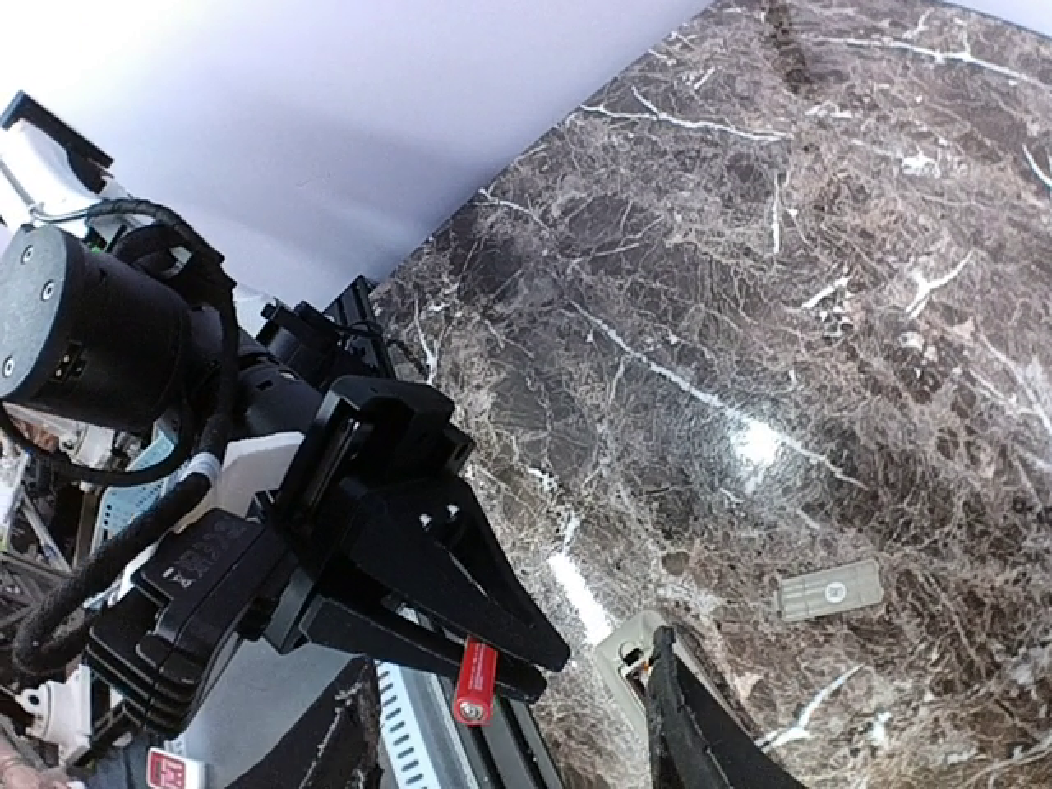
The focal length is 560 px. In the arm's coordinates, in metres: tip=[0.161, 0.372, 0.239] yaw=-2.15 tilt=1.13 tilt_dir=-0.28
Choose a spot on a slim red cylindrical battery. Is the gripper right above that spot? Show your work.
Slim red cylindrical battery: at (472, 702)
Going straight down, the gripper lands at: (742, 697)
Offset right in the picture ~ -0.036 m
Offset up in the picture ~ -0.001 m
Picture right, in the arm's axes = (cos(yaw), sin(yaw)) = (cos(-2.15), sin(-2.15)) = (-0.547, -0.837)
Picture up, in the arm's axes = (-sin(yaw), cos(yaw)) = (0.837, -0.547)
Move = offset right * picture right + offset up * picture up = -0.036 * (-0.547, -0.837) + (-0.001) * (0.837, -0.547) = (0.019, 0.031) m
Goal = tip + move = (0.161, 0.372) + (0.019, 0.031) = (0.180, 0.403) m
Length of the move = sqrt(0.019**2 + 0.031**2) = 0.036 m
Lined up (within 0.02 m)? 0.036 >= 0.02, so no
